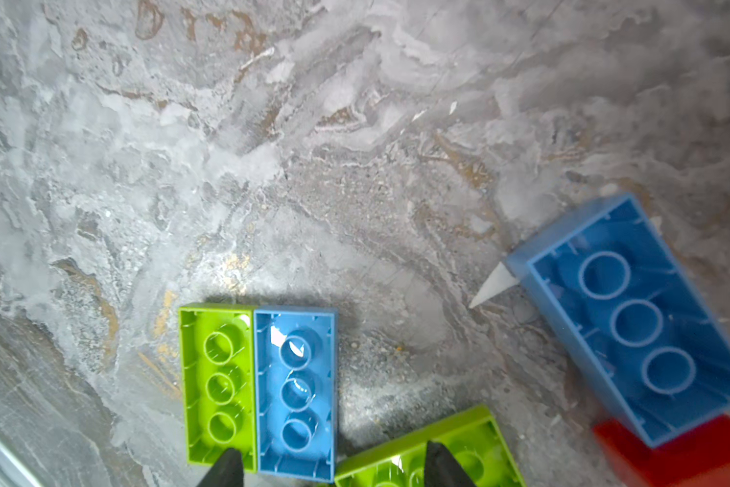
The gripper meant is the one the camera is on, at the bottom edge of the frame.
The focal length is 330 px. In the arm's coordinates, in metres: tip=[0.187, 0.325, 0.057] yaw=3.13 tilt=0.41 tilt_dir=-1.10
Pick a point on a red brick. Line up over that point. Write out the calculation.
Red brick: at (705, 483)
Going straight down, the gripper lands at: (347, 394)
Gap right in the picture ≈ 0.103 m
Gap up in the picture ≈ -0.002 m
Picture right, in the arm's axes = (cos(yaw), sin(yaw)) = (cos(3.13), sin(3.13)) = (-1.000, 0.012)
Picture up, in the arm's axes = (-sin(yaw), cos(yaw)) = (-0.012, -1.000)
Move = gap right × picture right + gap up × picture up = 0.103 × (-1.000, 0.012) + (-0.002) × (-0.012, -1.000) = (-0.103, 0.003) m
Goal = tip + move = (0.187, 0.325) + (-0.103, 0.003) = (0.084, 0.328) m
Distance to move = √((-0.103)² + 0.003²) = 0.103 m
Lined up before moving (within 0.02 m)? 0.103 ≥ 0.02, so no
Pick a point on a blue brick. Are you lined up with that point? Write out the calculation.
Blue brick: at (294, 391)
Going straight down, the gripper lands at: (347, 394)
Gap right in the picture ≈ -0.021 m
Gap up in the picture ≈ 0.003 m
Picture right, in the arm's axes = (cos(yaw), sin(yaw)) = (cos(3.13), sin(3.13)) = (-1.000, 0.012)
Picture up, in the arm's axes = (-sin(yaw), cos(yaw)) = (-0.012, -1.000)
Move = gap right × picture right + gap up × picture up = -0.021 × (-1.000, 0.012) + 0.003 × (-0.012, -1.000) = (0.021, -0.003) m
Goal = tip + move = (0.187, 0.325) + (0.021, -0.003) = (0.208, 0.322) m
Distance to move = √(0.021² + (-0.003)²) = 0.021 m
Lined up (within 0.02 m)? 0.021 ≥ 0.02, so no
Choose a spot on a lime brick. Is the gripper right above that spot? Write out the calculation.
Lime brick: at (217, 386)
Going straight down, the gripper lands at: (347, 394)
Gap right in the picture ≈ -0.054 m
Gap up in the picture ≈ 0.003 m
Picture right, in the arm's axes = (cos(yaw), sin(yaw)) = (cos(3.13), sin(3.13)) = (-1.000, 0.012)
Picture up, in the arm's axes = (-sin(yaw), cos(yaw)) = (-0.012, -1.000)
Move = gap right × picture right + gap up × picture up = -0.054 × (-1.000, 0.012) + 0.003 × (-0.012, -1.000) = (0.054, -0.004) m
Goal = tip + move = (0.187, 0.325) + (0.054, -0.004) = (0.241, 0.321) m
Distance to move = √(0.054² + (-0.004)²) = 0.054 m
Lined up (within 0.02 m)? 0.054 ≥ 0.02, so no
